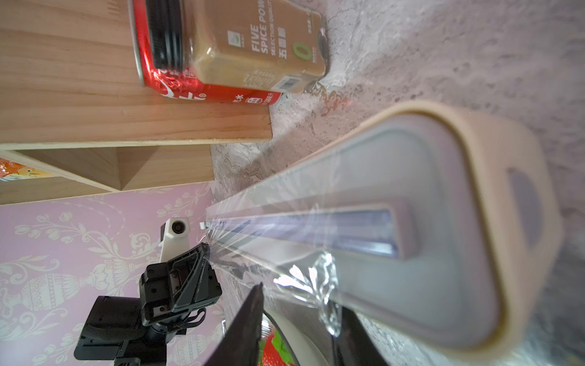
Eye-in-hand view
Which has more distance from the camera: the spot at [144, 290] or the spot at [407, 36]?
the spot at [144, 290]

Which has more distance from the camera: the spot at [213, 80] or the spot at [194, 149]?
the spot at [194, 149]

Which has more distance from the camera: the spot at [196, 86] or the spot at [58, 351]?
the spot at [58, 351]

I want to know how far the spot at [340, 30] is from the camera. Report lengths in centimetres.
13.6 cm

